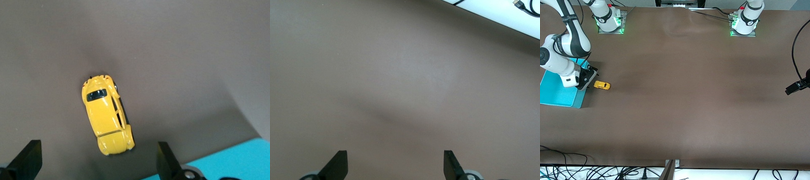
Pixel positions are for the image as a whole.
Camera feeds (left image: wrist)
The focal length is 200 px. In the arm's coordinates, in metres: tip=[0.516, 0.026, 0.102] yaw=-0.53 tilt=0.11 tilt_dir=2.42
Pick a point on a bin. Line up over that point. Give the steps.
Bin: at (235, 170)
Going straight down, the gripper lands at: (111, 116)
Offset right in the picture ~ 0.136 m
Offset up in the picture ~ -0.050 m
Picture right, in the arm's axes = (cos(yaw), sin(yaw)) = (cos(-0.53), sin(-0.53)) = (0.863, -0.506)
Picture up, in the arm's axes = (-sin(yaw), cos(yaw)) = (0.506, 0.863)
Move = offset right * picture right + offset up * picture up = 0.136 * (0.863, -0.506) + (-0.050) * (0.506, 0.863) = (0.092, -0.112) m
Target = tip + move = (0.516, 0.026) + (0.092, -0.112) = (0.608, -0.086) m
Length of the move = sqrt(0.092**2 + (-0.112)**2) = 0.145 m
Lined up already (within 0.02 m)? 0.145 >= 0.02, so no
